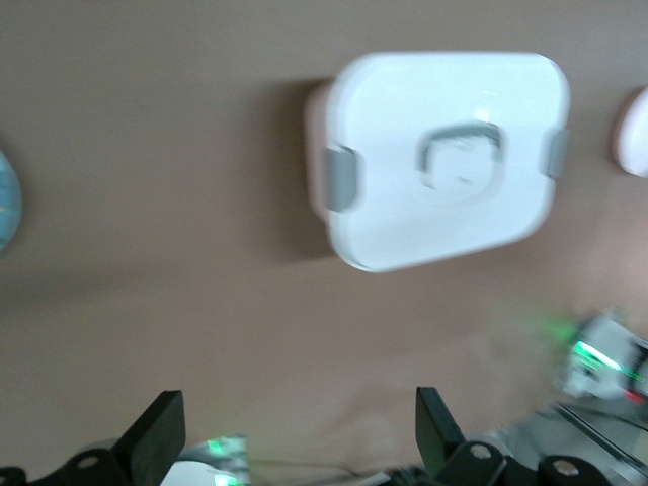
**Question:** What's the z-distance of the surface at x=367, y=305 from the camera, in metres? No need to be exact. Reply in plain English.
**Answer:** The camera sees the surface at x=367, y=305 at a depth of 0.68 m.

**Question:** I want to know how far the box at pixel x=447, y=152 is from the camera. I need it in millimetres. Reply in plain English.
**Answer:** From where the picture was taken, the box at pixel x=447, y=152 is about 454 mm away.

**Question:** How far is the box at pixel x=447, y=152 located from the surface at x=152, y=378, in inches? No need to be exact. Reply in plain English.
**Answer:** Measured in 3D, the distance from the box at pixel x=447, y=152 to the surface at x=152, y=378 is 20 in.

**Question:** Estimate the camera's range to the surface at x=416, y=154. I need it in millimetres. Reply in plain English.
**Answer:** The estimated depth of the surface at x=416, y=154 from the camera is 438 mm.

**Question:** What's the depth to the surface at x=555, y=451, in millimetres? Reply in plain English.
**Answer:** The camera is separated from the surface at x=555, y=451 by 1001 mm.

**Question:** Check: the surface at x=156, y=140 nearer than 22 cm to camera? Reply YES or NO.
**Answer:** NO.

